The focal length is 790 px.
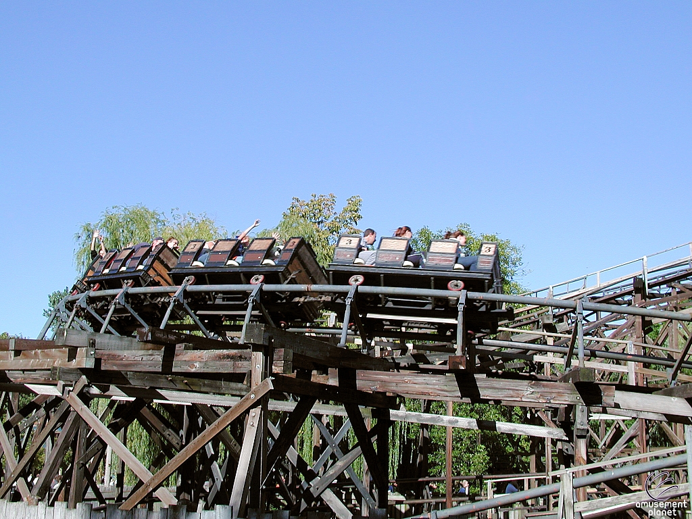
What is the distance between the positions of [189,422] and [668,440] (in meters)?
19.2

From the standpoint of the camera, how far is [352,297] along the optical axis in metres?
10.0

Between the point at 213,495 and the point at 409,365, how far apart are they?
11.5 ft

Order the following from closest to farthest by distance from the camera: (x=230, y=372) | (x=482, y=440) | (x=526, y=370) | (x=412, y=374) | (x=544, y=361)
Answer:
(x=230, y=372), (x=412, y=374), (x=544, y=361), (x=526, y=370), (x=482, y=440)

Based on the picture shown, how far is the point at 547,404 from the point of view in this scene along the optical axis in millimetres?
8914

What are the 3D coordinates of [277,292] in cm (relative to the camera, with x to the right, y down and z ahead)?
(-102, 50, 1169)

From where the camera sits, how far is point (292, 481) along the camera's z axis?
43.6 ft

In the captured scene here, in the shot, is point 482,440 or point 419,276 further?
point 482,440

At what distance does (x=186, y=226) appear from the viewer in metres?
24.3

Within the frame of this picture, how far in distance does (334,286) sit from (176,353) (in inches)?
116

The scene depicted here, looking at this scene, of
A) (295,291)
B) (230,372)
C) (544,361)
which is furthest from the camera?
(544,361)

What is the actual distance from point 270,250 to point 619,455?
9.83 metres

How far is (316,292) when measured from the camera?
1073 cm

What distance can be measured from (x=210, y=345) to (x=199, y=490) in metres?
4.52

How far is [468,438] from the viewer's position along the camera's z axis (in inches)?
965

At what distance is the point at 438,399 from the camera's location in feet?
28.9

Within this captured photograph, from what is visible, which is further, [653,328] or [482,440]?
[653,328]

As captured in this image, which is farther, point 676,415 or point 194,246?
point 194,246

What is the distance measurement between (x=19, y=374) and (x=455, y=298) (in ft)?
19.2

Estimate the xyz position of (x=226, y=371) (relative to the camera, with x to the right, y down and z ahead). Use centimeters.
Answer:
(-112, 105, 742)

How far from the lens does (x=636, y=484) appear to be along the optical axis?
55.7 feet

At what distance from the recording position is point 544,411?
56.2 ft

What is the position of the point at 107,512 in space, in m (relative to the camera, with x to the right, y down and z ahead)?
(-2.20, 2.34, 7.28)
